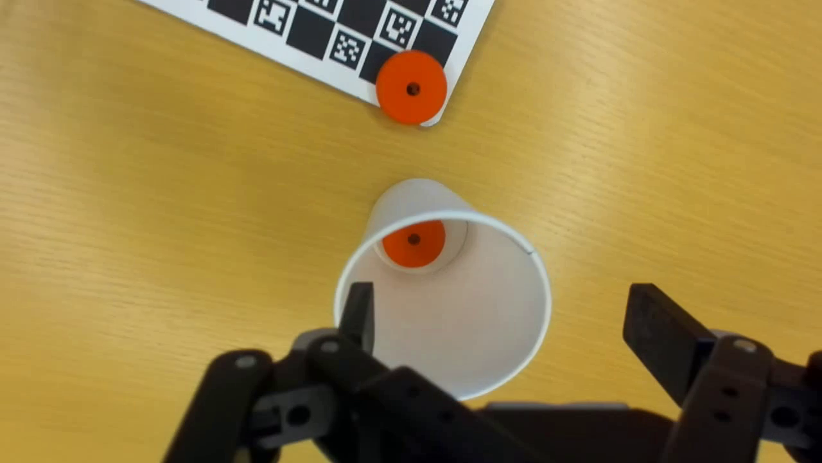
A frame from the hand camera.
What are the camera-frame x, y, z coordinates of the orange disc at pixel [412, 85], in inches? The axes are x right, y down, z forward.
(0.0, -3.1, 9.8)
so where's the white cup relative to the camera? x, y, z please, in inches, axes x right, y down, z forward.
(1.0, 1.5, 9.9)
